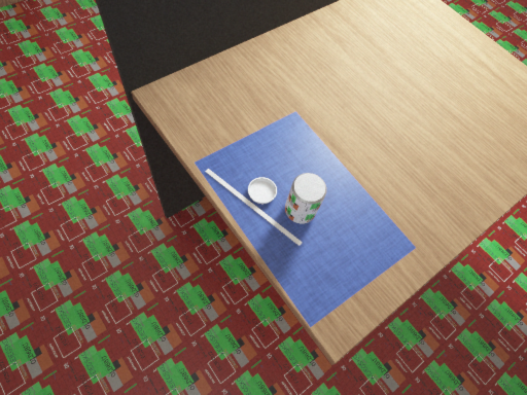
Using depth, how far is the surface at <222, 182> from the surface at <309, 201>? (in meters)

0.230 m.

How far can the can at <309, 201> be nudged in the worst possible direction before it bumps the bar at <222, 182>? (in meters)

0.026 m.

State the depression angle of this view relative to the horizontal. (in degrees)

62 deg.

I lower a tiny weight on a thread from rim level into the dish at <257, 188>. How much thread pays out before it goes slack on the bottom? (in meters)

0.010 m.

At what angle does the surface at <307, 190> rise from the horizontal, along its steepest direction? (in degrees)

0 deg.

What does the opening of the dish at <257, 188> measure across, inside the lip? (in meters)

0.063 m.

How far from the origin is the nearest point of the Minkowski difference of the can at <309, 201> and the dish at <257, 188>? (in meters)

0.028 m.

